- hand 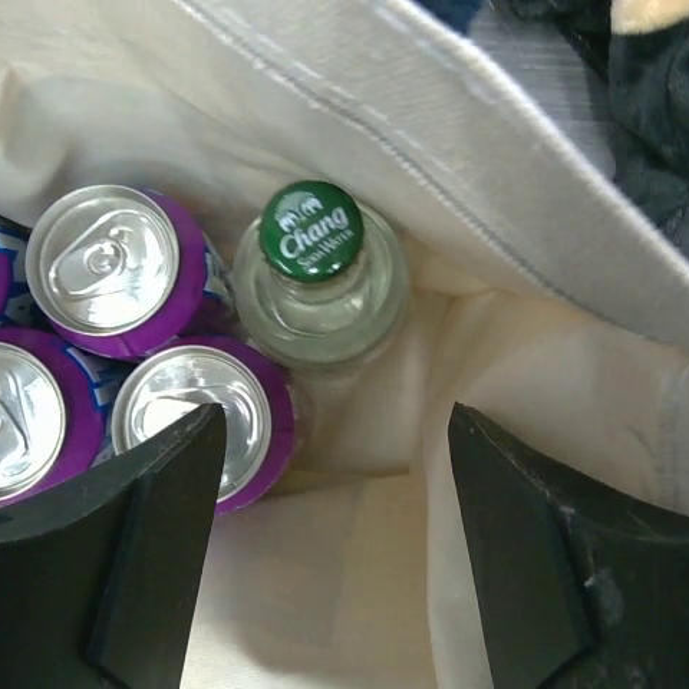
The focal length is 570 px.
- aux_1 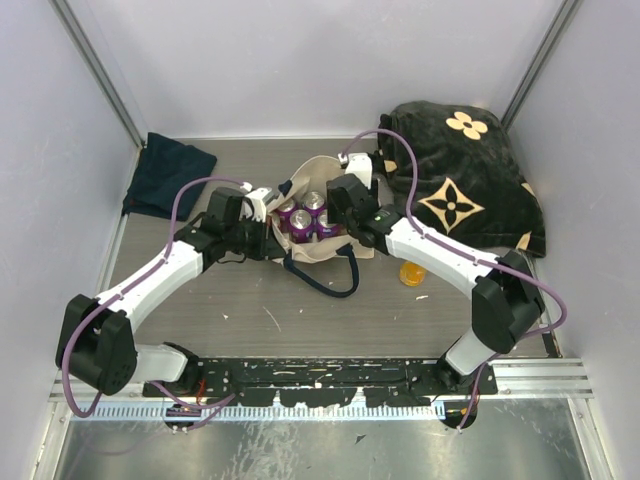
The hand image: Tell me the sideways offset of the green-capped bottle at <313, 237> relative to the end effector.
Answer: Left by 0.005m
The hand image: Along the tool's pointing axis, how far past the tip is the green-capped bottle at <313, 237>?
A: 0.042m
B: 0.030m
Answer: B
